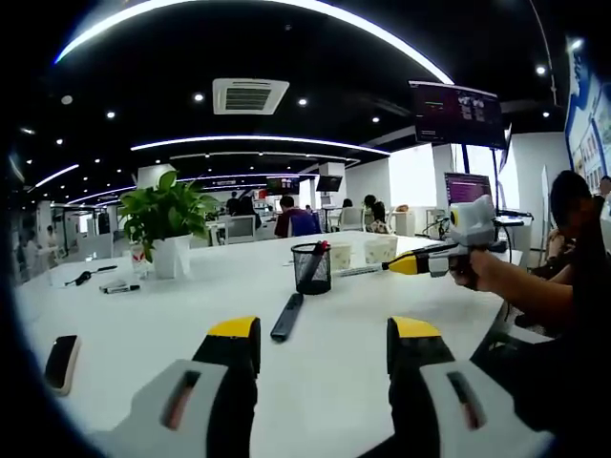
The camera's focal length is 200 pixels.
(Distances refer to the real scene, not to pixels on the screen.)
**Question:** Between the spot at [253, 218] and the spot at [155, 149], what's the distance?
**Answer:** 3.57 metres

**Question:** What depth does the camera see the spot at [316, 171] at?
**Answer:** 6.00 metres

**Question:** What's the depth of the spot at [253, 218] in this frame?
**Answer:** 2.84 metres

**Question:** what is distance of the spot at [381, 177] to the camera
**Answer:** 5.48 metres

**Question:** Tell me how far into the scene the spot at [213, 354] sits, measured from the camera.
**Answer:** 0.07 metres

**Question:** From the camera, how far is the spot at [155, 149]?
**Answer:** 3.37 metres

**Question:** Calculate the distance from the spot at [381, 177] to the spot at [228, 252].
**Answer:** 5.36 metres

